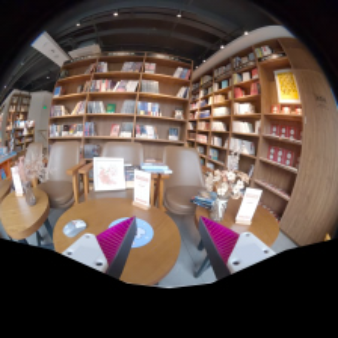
[INFO] more distant of the round wooden table at [151, 258] / the card at [249, 207]: The card
[INFO] the point at [226, 150] distance from viewpoint: 257 centimeters
[INFO] the round wooden table at [151, 258] to the card at [249, 207] straight line: 56 centimeters
